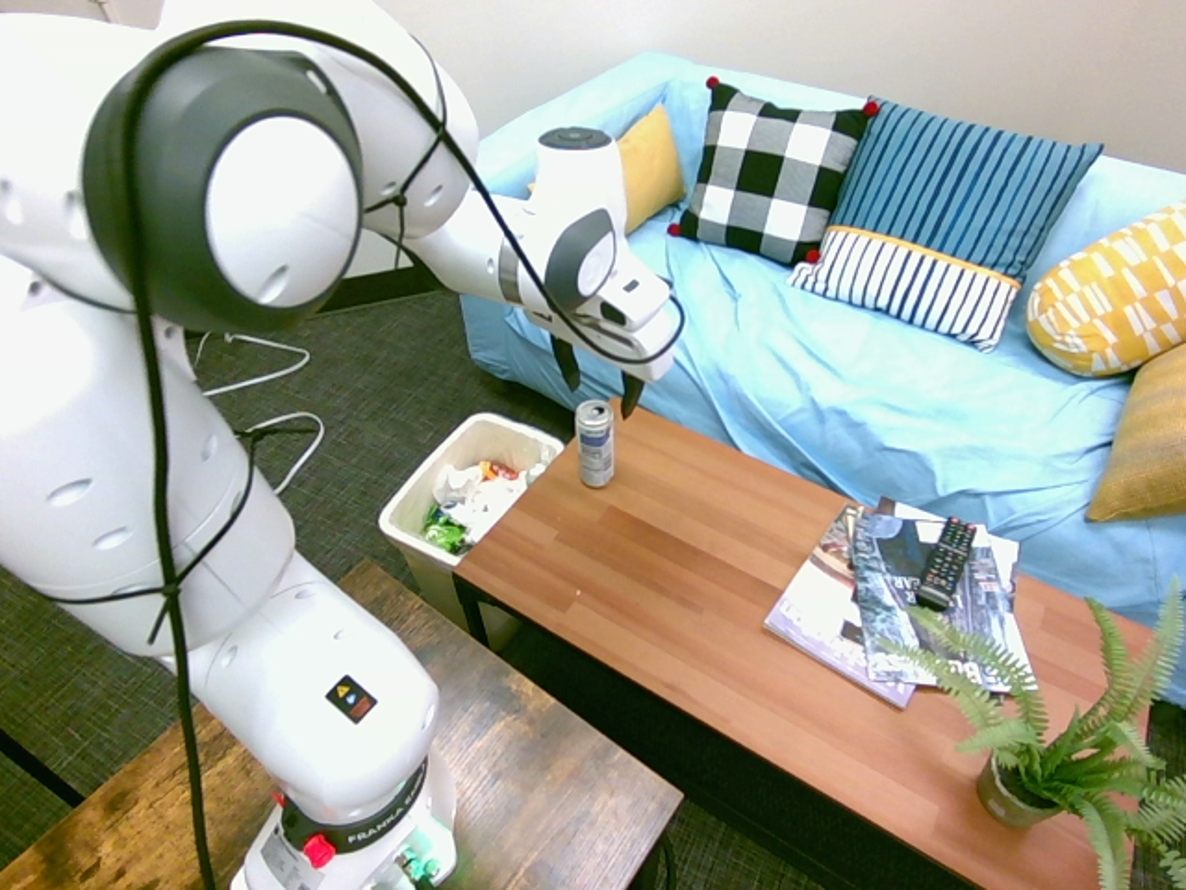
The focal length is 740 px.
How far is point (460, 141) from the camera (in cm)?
43.1
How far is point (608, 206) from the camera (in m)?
0.68
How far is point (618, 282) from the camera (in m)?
0.75
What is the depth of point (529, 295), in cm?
65.0
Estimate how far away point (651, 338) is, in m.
0.76
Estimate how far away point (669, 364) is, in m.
0.80
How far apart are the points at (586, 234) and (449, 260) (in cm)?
12.8
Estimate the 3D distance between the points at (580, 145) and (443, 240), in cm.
14.7
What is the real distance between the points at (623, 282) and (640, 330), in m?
0.05
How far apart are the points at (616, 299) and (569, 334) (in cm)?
12.3
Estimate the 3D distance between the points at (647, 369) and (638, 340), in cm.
4.5
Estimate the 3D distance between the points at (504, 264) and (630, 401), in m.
0.28
